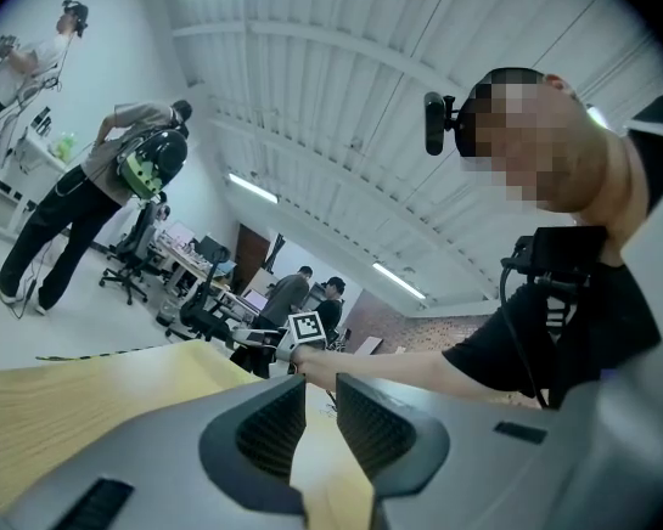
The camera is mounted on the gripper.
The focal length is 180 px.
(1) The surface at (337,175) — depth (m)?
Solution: about 2.395 meters
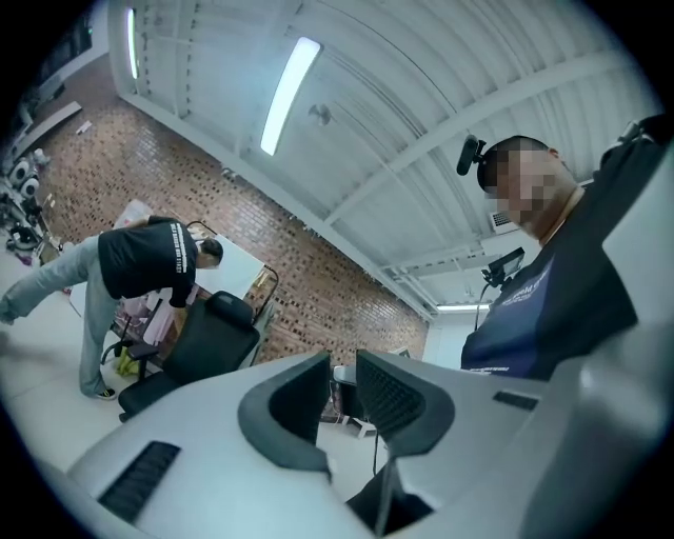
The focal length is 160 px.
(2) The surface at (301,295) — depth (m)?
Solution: about 2.127 meters
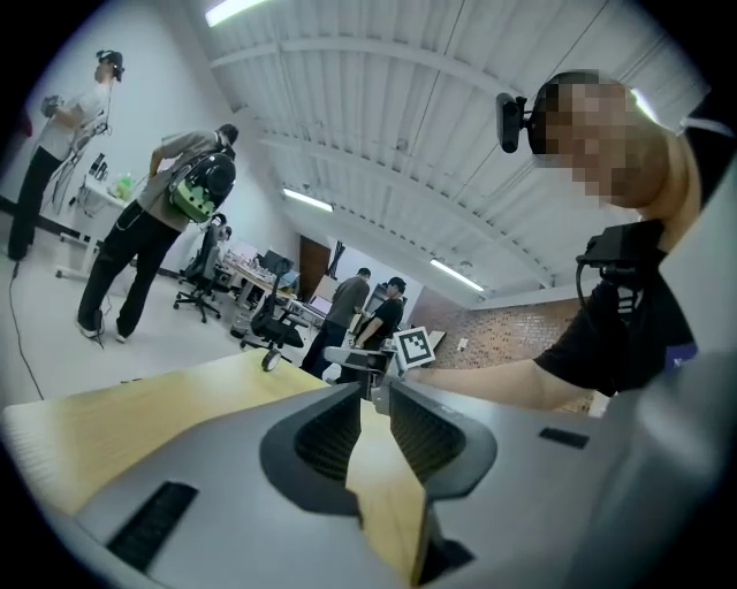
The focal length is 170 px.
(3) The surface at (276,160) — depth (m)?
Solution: about 2.786 meters
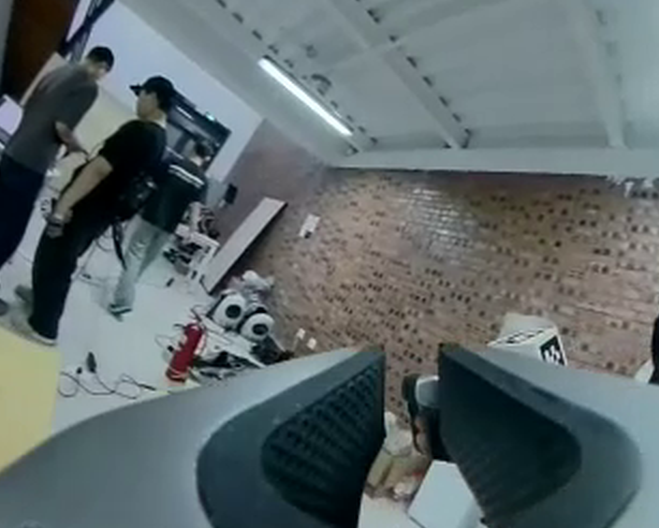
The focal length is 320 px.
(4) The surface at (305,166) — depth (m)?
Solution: about 5.363 meters
